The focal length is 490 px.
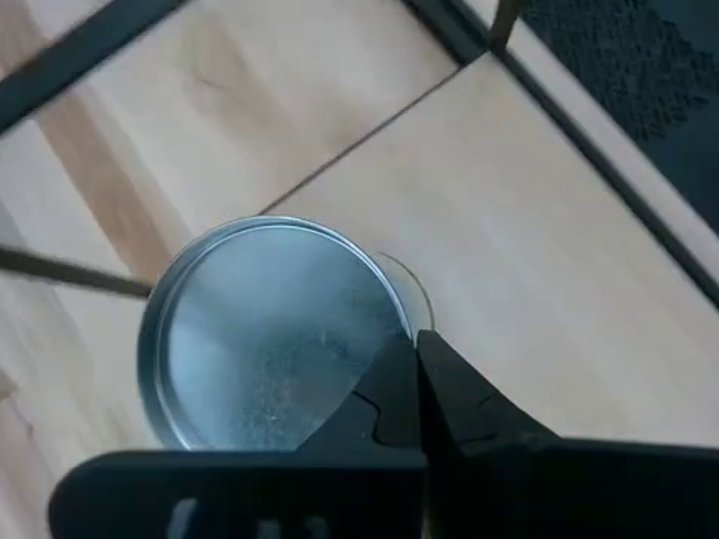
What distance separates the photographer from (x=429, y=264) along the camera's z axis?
22.1 cm

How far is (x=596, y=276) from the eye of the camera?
214 millimetres

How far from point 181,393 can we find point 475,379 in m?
0.09

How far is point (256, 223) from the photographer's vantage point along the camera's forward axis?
0.13 meters

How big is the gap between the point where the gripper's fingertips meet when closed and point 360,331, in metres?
0.02

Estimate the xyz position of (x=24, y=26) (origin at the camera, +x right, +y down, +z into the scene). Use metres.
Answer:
(-0.223, -0.162, 0.316)

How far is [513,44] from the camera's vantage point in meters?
0.26

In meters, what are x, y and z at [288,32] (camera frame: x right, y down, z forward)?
(-0.045, -0.148, 0.299)

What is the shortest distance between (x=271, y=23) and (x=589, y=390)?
10.83 inches

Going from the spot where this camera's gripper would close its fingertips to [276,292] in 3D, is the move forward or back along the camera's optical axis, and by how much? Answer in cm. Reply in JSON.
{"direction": "forward", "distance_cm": 2.2}

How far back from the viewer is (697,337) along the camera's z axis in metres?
0.21

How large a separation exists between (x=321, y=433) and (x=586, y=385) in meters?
0.18

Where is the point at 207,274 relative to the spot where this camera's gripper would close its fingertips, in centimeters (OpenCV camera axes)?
(-5.2, -1.7, 2.4)

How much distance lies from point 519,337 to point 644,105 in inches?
17.62

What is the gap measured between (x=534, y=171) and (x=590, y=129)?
0.183 feet

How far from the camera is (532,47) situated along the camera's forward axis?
0.873 feet

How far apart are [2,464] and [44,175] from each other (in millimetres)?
173

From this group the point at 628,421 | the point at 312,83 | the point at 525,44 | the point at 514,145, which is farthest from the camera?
the point at 312,83

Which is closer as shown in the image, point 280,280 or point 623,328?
point 280,280

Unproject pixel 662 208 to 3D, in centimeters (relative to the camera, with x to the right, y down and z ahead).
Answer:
(15.4, -3.1, 24.1)

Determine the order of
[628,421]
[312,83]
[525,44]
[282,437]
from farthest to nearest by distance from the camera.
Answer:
[312,83]
[525,44]
[628,421]
[282,437]

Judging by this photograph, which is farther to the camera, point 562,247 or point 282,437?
point 562,247

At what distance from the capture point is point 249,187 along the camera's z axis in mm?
284

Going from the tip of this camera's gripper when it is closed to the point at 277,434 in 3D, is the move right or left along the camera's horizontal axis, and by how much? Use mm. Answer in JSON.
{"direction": "left", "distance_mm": 32}

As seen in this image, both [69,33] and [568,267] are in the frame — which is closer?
[69,33]

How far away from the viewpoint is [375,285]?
128 millimetres

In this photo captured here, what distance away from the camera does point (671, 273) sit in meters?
0.21
